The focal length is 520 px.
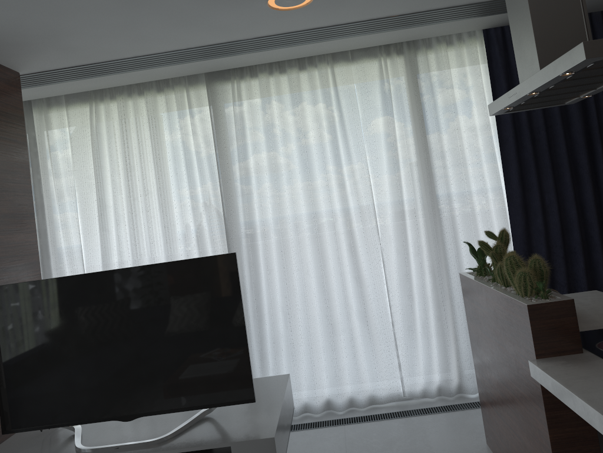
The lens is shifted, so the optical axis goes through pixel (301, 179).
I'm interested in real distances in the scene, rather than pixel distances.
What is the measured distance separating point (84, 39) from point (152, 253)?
165 centimetres

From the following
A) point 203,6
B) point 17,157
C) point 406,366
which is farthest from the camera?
point 406,366

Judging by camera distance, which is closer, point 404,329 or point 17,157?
point 17,157

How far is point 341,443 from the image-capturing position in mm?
3207

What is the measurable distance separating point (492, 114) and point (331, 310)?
1.80 metres

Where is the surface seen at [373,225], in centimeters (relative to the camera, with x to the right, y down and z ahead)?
(52, 33, 377)

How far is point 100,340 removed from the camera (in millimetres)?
2487

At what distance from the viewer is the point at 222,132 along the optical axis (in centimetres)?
386

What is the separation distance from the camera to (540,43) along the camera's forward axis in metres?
2.32

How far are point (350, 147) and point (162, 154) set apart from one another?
1404 mm

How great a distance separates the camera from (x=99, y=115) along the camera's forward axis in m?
3.96

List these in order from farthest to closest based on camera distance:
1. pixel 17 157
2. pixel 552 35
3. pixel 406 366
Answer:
pixel 406 366 → pixel 17 157 → pixel 552 35

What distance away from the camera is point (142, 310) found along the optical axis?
249 centimetres

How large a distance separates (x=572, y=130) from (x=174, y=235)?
117 inches

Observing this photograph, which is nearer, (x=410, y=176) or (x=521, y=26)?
(x=521, y=26)

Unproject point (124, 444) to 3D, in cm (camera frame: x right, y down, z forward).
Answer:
(-79, 118, 233)

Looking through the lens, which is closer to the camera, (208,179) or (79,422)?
(79,422)

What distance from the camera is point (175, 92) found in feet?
12.8

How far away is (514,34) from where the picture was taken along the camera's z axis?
254 centimetres

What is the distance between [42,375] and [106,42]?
1790 millimetres

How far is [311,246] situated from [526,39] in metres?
2.06

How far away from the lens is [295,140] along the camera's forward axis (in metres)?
3.88

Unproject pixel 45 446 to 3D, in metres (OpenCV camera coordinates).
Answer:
(-1.22, 1.27, 2.48)
